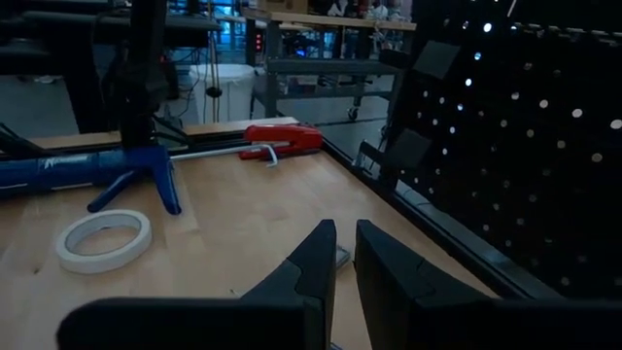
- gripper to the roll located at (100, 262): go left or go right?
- left
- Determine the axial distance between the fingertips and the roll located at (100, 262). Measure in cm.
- roughly 20.1 cm
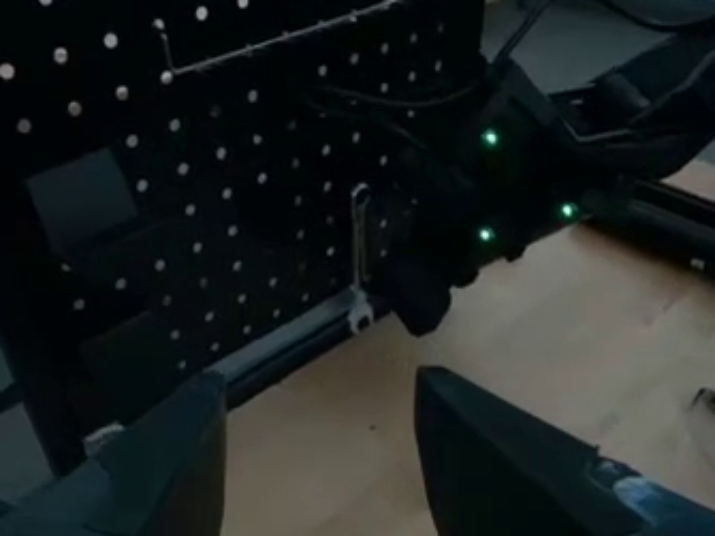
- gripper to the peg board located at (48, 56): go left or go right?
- left
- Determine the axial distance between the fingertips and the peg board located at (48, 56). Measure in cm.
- roughly 30.8 cm
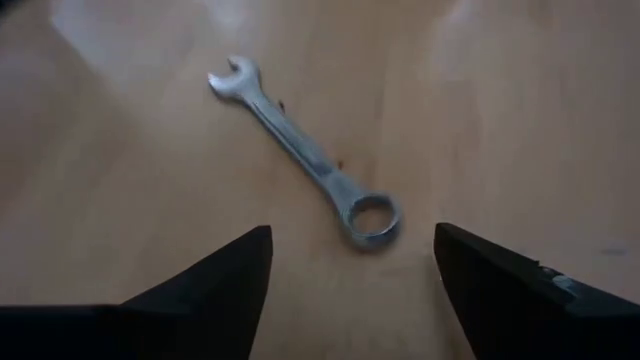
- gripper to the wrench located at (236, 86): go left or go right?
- left
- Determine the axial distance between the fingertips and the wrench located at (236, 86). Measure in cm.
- roughly 9.1 cm
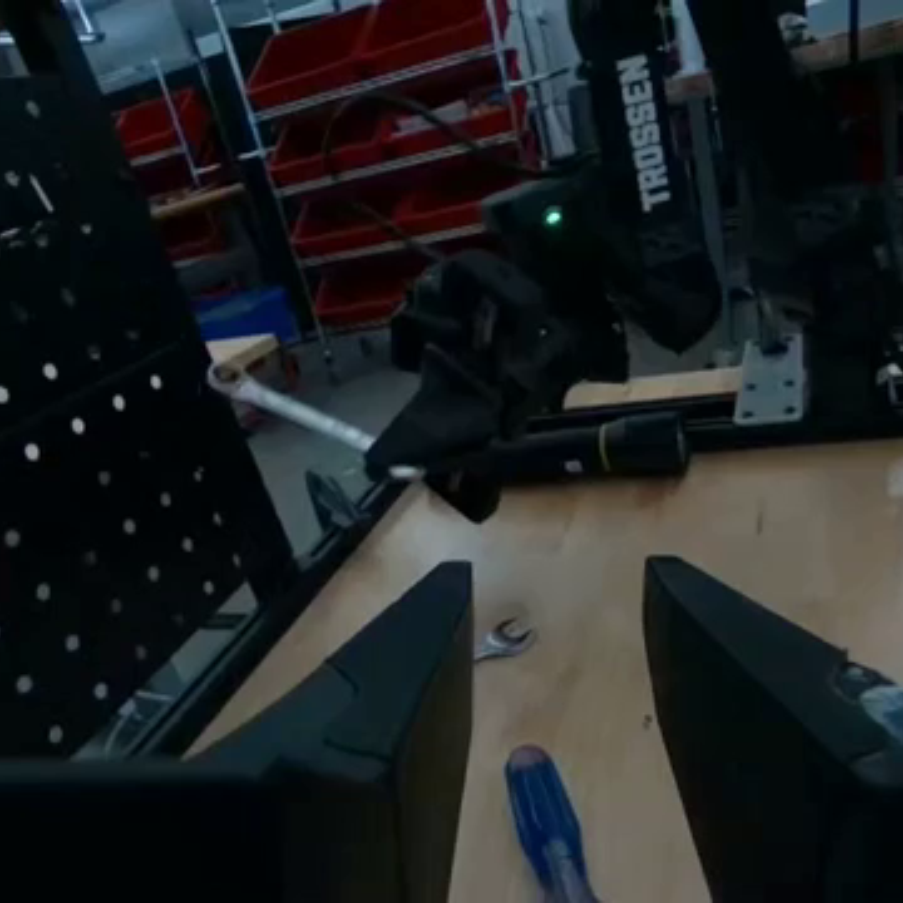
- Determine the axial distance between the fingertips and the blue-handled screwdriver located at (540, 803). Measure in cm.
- roughly 17.9 cm
